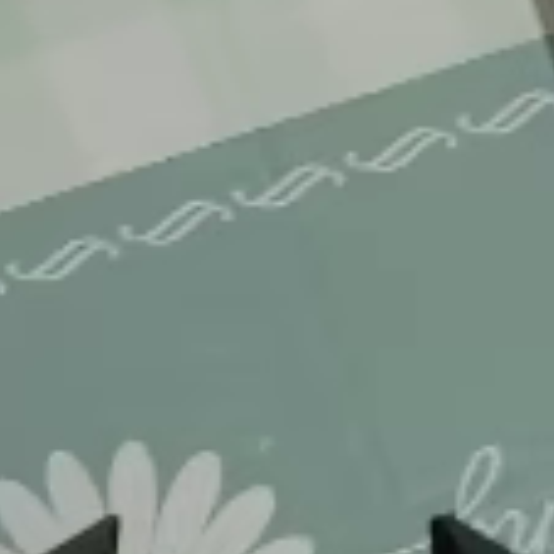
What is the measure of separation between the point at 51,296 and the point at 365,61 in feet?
0.389

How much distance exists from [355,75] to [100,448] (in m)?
0.137

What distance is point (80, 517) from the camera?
33.9 cm

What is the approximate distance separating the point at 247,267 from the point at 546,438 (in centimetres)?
10.9

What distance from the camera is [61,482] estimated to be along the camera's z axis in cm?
33.8

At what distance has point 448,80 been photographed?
0.349 m

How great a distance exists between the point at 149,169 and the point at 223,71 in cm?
3.7

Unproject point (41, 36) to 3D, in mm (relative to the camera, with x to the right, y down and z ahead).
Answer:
(-69, -71, 335)

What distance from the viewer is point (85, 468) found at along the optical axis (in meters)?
0.339

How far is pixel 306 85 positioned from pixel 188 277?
68 millimetres

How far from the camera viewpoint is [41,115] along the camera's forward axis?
1.100 ft

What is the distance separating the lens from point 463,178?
35.0 centimetres

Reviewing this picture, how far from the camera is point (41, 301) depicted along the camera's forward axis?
1.104ft

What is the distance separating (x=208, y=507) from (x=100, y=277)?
78mm

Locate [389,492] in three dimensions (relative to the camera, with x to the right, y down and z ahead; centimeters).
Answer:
(3.5, 6.8, 34.9)

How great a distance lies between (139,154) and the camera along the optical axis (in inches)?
13.33

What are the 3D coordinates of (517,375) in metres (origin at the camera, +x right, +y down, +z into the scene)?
(0.075, 0.031, 0.353)

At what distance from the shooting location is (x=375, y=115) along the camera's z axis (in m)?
0.346
